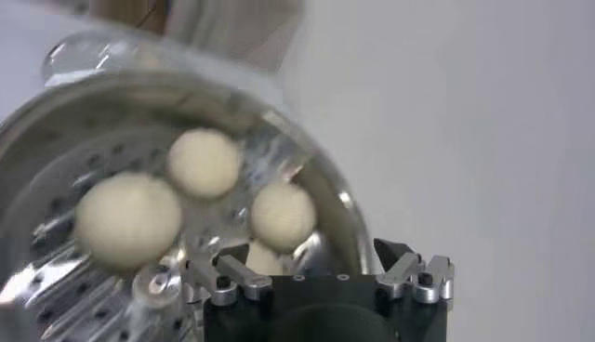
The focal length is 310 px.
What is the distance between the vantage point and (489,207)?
1.412 feet

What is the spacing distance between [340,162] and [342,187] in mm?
323

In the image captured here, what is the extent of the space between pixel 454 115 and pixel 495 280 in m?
0.248

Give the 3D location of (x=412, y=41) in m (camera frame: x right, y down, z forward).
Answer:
(0.203, -0.244, 0.549)

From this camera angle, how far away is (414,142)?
0.530m

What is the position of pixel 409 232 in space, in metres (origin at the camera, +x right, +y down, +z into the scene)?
(0.187, 0.096, 0.521)

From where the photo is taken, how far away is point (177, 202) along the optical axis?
26.9cm

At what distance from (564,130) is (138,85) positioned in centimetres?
48.2

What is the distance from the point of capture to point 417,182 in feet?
1.706

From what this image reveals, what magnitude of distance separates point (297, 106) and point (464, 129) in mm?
428

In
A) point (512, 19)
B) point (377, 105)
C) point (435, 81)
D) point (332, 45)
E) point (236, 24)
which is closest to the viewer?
point (512, 19)

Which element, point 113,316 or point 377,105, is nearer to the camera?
point 113,316

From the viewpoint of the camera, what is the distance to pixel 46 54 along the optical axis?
52.0 cm

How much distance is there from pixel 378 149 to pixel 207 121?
13.81 inches

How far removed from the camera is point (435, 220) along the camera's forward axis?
1.607 ft

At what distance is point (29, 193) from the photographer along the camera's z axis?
23.5 centimetres

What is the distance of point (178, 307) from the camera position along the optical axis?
245 millimetres

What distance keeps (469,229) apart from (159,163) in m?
0.428

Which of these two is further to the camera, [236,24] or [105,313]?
[236,24]

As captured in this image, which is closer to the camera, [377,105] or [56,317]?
[56,317]

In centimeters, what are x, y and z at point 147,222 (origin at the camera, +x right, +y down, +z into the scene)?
(-11.7, 3.5, 23.4)

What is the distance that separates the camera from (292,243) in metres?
0.318

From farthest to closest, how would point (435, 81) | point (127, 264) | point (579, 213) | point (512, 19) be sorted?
point (435, 81), point (512, 19), point (579, 213), point (127, 264)
